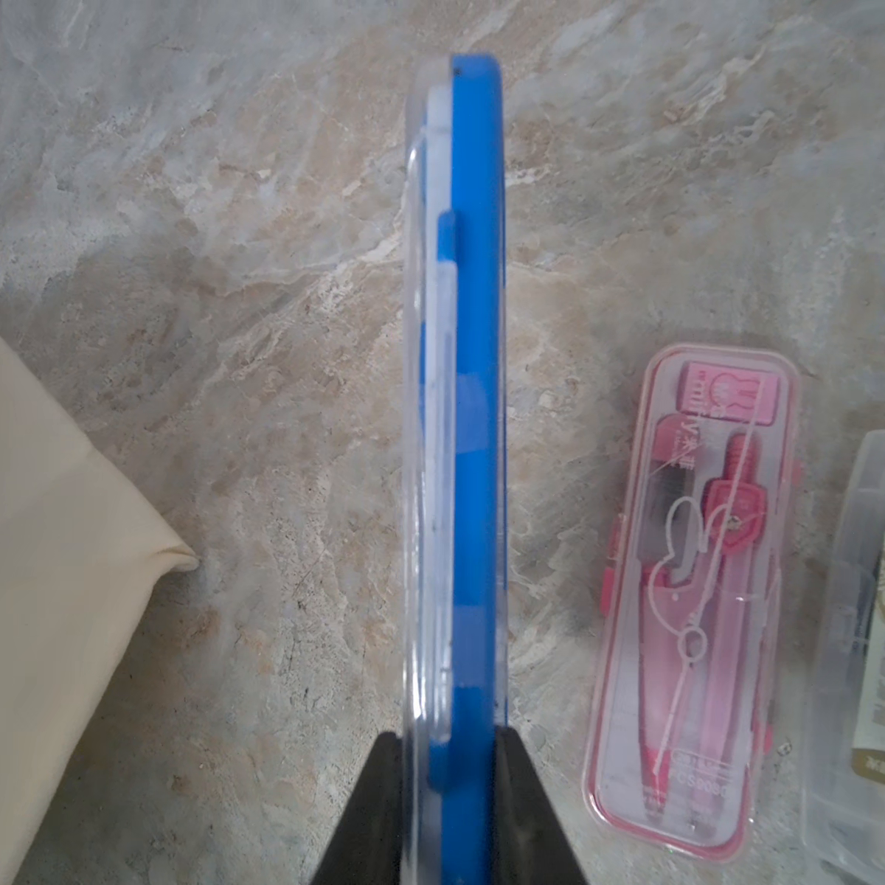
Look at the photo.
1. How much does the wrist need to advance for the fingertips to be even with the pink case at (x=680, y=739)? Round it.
5 cm
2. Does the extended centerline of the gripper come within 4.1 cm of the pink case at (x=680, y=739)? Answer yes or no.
no
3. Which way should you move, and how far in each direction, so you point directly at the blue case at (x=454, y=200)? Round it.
right: 0 cm; up: 9 cm
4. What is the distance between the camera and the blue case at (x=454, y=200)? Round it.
8 cm
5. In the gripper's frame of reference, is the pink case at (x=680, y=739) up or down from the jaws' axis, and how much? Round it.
down: 6 cm
